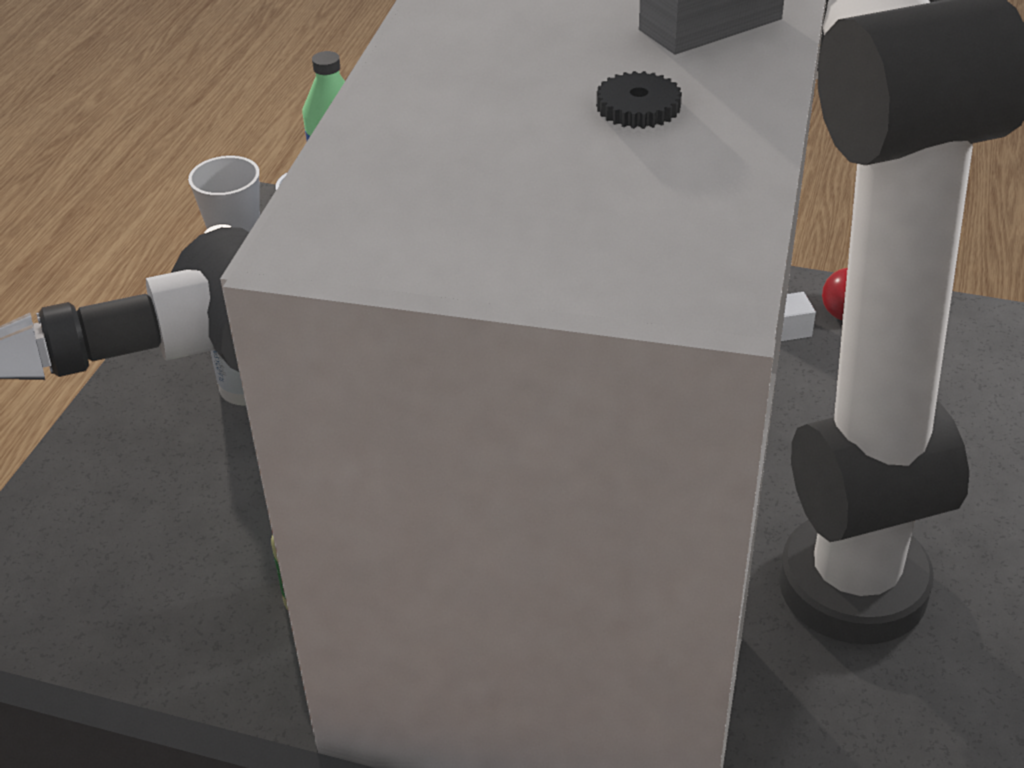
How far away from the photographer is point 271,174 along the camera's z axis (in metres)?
2.94

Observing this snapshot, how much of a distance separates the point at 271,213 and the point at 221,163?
3.377 feet

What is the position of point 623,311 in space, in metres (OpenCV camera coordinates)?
(0.045, -0.029, 0.566)

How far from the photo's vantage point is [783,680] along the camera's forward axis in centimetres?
115.9

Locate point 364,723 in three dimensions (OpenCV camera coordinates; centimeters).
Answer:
(-8.1, 18.7, 77.7)

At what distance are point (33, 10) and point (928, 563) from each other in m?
3.01

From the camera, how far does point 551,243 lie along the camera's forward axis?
23.68 inches

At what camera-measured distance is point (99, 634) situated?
3.978 ft

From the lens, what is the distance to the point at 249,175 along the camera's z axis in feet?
5.29

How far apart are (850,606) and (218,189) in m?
0.87

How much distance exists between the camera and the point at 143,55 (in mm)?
3343

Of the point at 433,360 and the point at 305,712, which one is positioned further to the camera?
the point at 305,712

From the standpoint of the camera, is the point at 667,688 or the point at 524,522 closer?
the point at 524,522

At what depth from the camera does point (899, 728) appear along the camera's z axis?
1.12 metres

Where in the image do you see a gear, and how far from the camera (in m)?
(638,99), 0.673 m

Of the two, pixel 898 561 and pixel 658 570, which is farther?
pixel 898 561

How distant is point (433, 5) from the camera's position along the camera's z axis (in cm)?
76.9

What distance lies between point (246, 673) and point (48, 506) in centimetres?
29.2
